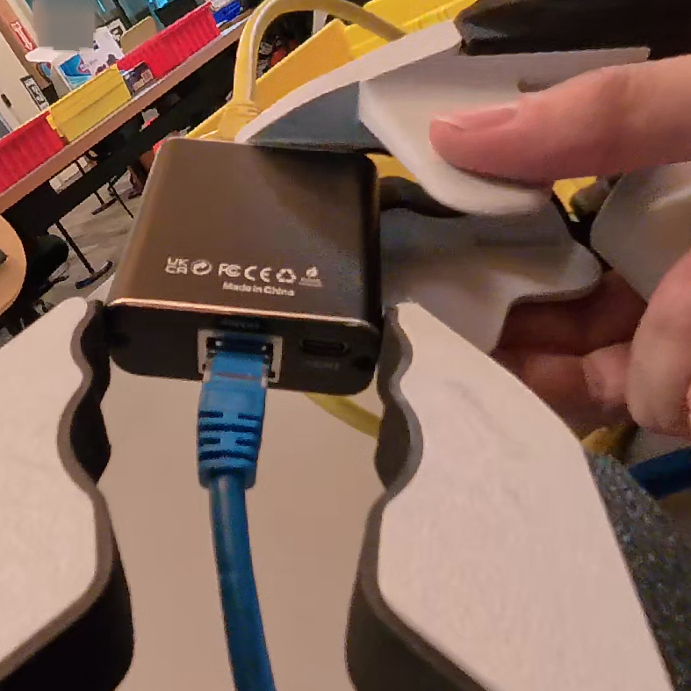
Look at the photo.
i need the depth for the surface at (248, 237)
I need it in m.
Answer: The depth is 0.141 m.
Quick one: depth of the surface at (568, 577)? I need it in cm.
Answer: Looks like 7.7 cm.
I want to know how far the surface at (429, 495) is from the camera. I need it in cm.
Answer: Close to 8.6 cm.
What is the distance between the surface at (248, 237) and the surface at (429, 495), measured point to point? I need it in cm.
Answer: Straight line: 7.4 cm.
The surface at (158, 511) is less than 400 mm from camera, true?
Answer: yep
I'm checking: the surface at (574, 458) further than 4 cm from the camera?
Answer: yep
